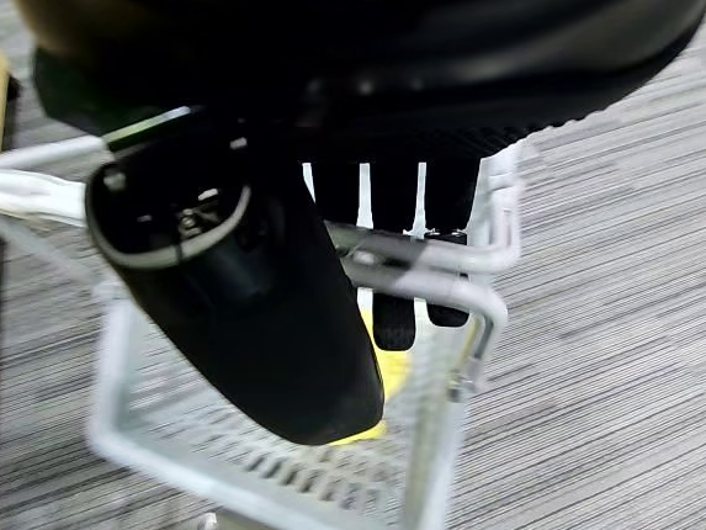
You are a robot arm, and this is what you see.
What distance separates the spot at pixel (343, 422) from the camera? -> 8.4cm
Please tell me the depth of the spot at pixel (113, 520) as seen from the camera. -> 54.0cm
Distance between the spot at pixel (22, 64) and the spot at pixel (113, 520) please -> 121.6cm
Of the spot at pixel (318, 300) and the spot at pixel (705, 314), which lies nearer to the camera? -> The spot at pixel (318, 300)
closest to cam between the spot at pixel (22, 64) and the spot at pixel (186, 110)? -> The spot at pixel (186, 110)
